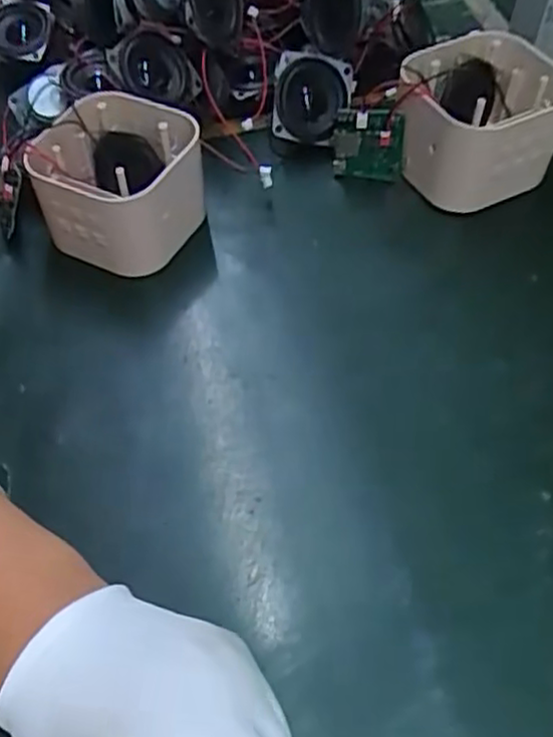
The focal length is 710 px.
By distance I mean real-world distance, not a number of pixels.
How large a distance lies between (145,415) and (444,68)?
28.3 centimetres

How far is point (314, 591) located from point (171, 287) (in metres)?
0.22

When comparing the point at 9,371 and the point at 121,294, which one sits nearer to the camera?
the point at 9,371

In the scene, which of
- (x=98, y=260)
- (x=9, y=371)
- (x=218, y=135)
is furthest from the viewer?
(x=218, y=135)

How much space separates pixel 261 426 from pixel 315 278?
112 millimetres

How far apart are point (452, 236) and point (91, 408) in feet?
0.83

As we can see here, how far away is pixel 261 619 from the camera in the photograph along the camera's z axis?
316mm

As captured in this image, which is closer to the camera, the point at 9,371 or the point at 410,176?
the point at 9,371

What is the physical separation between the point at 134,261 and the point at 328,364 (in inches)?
5.39

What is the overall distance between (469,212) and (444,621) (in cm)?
27.6

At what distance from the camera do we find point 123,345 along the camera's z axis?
42.3 cm

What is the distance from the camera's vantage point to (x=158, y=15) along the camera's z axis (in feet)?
1.61

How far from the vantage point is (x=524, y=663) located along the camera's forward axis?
302 mm

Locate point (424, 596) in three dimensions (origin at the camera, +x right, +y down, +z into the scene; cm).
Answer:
(6.8, 10.6, 32.1)

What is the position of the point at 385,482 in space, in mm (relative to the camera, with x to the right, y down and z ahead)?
(56, 59, 362)

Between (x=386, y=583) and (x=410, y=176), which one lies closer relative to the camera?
(x=386, y=583)

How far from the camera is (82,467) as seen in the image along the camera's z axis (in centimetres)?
36.7

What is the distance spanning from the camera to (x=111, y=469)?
367 mm

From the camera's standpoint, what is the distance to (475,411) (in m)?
0.39

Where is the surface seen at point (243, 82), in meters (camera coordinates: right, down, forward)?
(-0.025, -0.199, 0.537)

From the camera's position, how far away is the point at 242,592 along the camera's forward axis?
1.063 ft

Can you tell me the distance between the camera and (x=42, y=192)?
1.410 feet

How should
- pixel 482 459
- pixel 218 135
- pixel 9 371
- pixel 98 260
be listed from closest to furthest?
1. pixel 482 459
2. pixel 9 371
3. pixel 98 260
4. pixel 218 135
